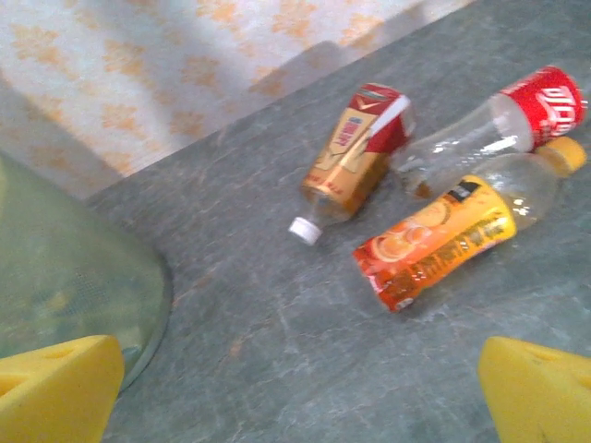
Sliding the red-labelled bottle at (499, 124) away from the gold-and-red-labelled bottle at (355, 152)? Push it right or left, as the camera sees it?
right

Tracing a straight line with your finger from the gold-and-red-labelled bottle at (355, 152) toward the red-labelled bottle at (499, 124), do you move right or left?
right

If the robot must leave behind whichever item appears nearer the top of the photo, which of the gold-and-red-labelled bottle at (355, 152) or the orange-labelled bottle at (434, 245) does it take?
the orange-labelled bottle

